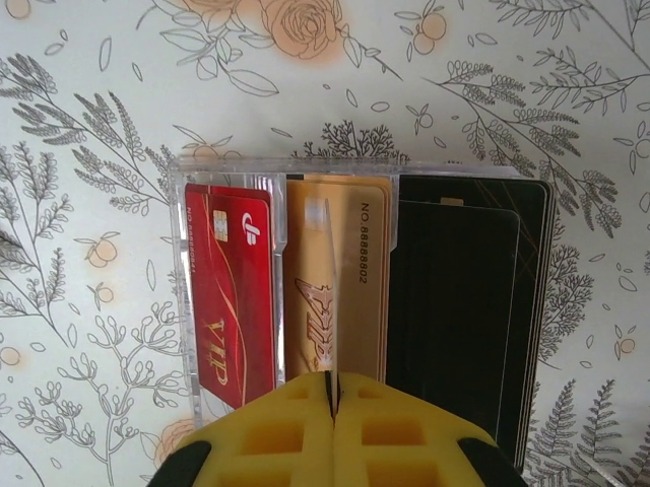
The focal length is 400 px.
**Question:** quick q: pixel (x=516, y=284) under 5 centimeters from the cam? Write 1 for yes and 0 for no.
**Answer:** 0

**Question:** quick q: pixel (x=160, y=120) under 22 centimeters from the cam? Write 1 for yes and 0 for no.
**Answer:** 1

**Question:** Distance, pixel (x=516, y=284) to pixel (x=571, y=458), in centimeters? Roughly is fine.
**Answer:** 16

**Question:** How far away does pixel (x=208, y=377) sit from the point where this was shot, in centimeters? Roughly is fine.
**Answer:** 17

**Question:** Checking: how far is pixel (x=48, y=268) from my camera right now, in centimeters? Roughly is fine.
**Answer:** 17

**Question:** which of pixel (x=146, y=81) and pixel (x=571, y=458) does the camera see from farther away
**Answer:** pixel (x=571, y=458)

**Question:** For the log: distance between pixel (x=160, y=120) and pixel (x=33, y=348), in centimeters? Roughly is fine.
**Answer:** 12

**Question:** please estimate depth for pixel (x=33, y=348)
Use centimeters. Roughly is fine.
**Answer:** 18

